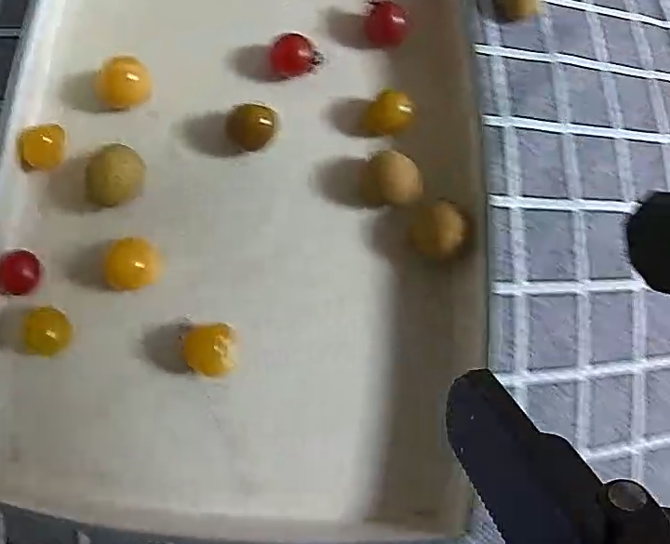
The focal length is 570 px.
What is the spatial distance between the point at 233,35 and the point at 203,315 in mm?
137

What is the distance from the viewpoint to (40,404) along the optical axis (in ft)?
0.713

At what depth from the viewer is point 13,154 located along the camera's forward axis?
216 millimetres

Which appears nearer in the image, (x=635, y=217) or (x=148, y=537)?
(x=635, y=217)

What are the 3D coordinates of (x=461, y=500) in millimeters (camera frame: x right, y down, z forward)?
(57, 97, 229)

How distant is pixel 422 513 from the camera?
24.3 centimetres

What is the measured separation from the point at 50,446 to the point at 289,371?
10.8 cm

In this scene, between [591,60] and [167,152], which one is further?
[591,60]

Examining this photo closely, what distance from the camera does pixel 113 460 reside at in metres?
0.221

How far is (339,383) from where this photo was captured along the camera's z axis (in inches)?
9.62

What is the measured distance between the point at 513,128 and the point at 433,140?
0.050 m

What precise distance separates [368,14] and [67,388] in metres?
0.223

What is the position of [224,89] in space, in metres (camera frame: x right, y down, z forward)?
(-0.050, -0.085, 0.255)

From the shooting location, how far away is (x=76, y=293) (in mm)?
228

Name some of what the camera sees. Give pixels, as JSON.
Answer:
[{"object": "grey checked cloth", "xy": [618, 222]}]

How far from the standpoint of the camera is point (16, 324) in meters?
0.219

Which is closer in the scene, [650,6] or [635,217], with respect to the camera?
[635,217]

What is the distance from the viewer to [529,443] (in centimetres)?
9.2
